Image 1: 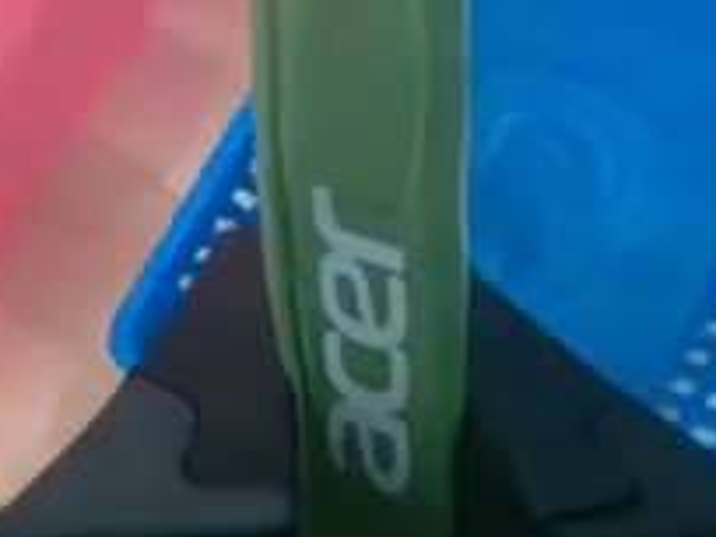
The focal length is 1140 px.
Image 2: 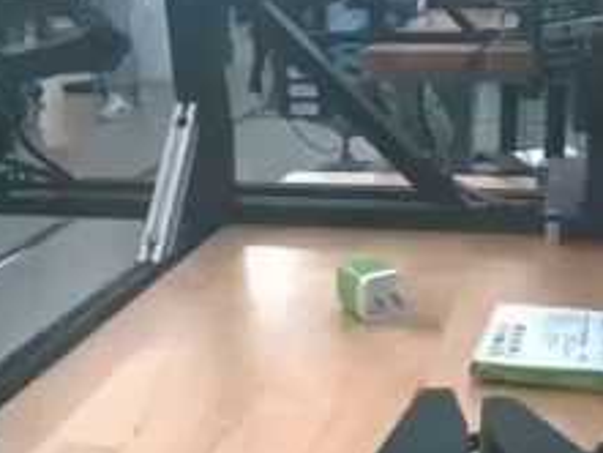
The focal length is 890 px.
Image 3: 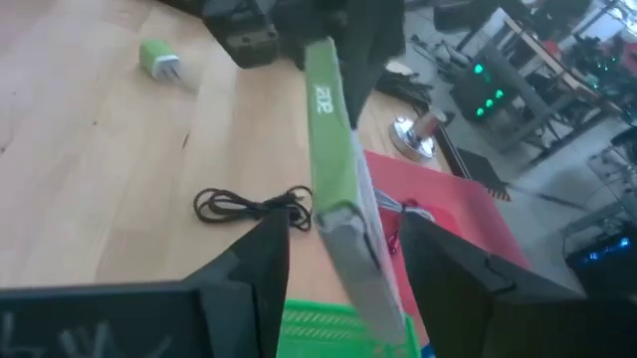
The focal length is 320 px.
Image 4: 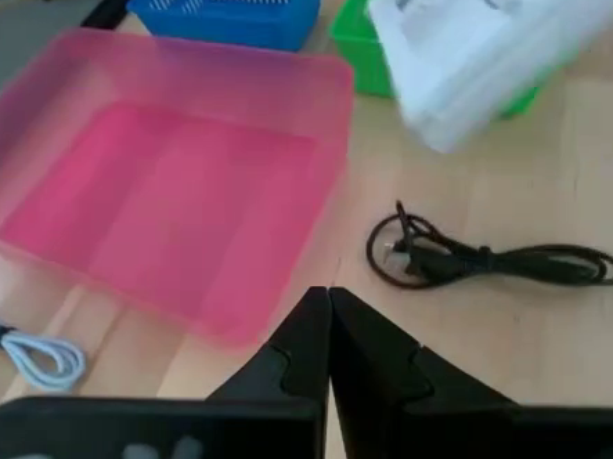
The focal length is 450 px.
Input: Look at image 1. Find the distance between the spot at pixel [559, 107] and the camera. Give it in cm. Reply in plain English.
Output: The spot at pixel [559, 107] sits 26.8 cm from the camera.
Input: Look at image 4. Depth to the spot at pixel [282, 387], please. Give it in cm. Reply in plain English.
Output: The spot at pixel [282, 387] is at a depth of 6.0 cm.
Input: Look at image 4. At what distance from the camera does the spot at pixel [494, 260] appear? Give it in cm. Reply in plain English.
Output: Along the camera's viewing axis, the spot at pixel [494, 260] is 25.9 cm out.
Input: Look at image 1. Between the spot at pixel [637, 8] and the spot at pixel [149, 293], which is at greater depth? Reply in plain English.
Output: Measured from the camera, the farther of the spot at pixel [637, 8] and the spot at pixel [149, 293] is the spot at pixel [637, 8].
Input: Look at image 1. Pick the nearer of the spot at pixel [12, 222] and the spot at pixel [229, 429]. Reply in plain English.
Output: Between the spot at pixel [12, 222] and the spot at pixel [229, 429], the one closer to the camera is the spot at pixel [229, 429].
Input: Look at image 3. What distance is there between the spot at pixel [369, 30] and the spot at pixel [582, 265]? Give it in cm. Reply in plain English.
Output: A straight line from the spot at pixel [369, 30] to the spot at pixel [582, 265] would be 311.7 cm long.
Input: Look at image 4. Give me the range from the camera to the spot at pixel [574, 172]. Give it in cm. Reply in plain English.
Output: Judging by eye, the spot at pixel [574, 172] is 29.8 cm from the camera.
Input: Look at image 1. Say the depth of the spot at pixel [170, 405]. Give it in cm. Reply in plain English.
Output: From where the picture was taken, the spot at pixel [170, 405] is about 7.2 cm away.
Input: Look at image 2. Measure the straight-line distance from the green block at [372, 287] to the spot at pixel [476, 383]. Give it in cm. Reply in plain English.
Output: Taking depth into account, the green block at [372, 287] and the spot at pixel [476, 383] are 11.2 cm apart.
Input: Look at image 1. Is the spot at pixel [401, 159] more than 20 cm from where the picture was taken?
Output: No
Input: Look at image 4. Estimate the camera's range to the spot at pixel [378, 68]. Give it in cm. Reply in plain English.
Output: The image puts the spot at pixel [378, 68] at a depth of 32.7 cm.
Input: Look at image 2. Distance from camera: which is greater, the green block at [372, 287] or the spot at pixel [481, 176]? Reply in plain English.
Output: Between the green block at [372, 287] and the spot at pixel [481, 176], the greater distance from the camera belongs to the spot at pixel [481, 176].
